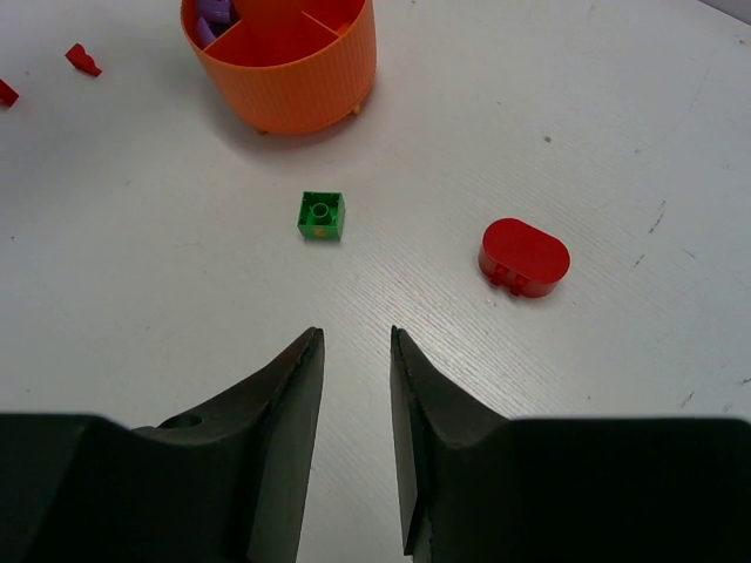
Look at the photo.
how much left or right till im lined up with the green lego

left by 0.04m

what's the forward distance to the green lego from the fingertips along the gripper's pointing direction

about 0.20m

